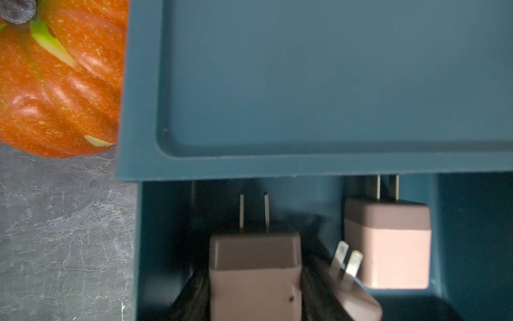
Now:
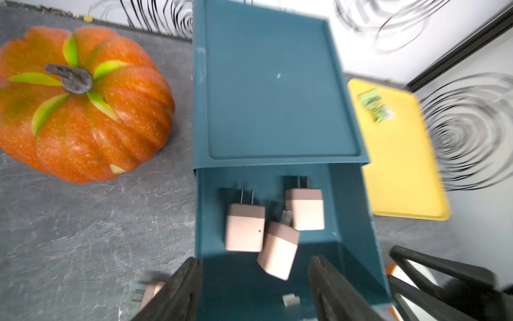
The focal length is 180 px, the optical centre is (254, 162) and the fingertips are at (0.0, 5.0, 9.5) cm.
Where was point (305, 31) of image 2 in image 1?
out of view
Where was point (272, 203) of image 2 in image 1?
[316, 218]
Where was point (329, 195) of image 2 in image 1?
[435, 212]
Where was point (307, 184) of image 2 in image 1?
[397, 191]
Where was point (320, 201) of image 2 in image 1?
[426, 233]
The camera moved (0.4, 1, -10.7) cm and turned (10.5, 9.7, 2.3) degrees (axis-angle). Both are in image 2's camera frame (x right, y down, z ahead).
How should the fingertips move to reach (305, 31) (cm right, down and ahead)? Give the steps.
Same point in image 1: out of view, so can't triangulate
Depth ~ 23.8 cm
Right of the camera ~ 6.8 cm
Down from the camera ~ -16.3 cm
From the fingertips = (right, down, depth) - fingertips = (6.8, -16.3, 23.8) - (0.0, 5.0, 9.5) = (6.8, -21.3, 14.3) cm
Is that point where the fingertips would close? no
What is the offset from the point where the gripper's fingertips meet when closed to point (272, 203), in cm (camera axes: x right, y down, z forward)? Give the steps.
Same point in image 1: (316, 218)
Lens distortion: small
With the camera's turn undone = (316, 218) rotated by (-10.5, -9.7, -2.3) degrees = (290, 251)
Disparity in y = 251 - 203 = 48 px
Pixels from centre = 251 - 162 = 89 px
Depth = (focal length * move down - pixels from centre * move ahead) / disparity = (180 * 1 - 89 * (-10.7)) / 48 = (180 - (-952.3)) / 48 = 1132.3 / 48 = 23.6 cm
Right of the camera ~ 2.3 cm
Down from the camera ~ 5.0 cm
From the fingertips = (right, down, depth) - fingertips = (2.3, 5.0, 23.6) - (0.0, 5.0, 9.5) = (2.3, 0.0, 14.1) cm
Is that point where the fingertips would close? no
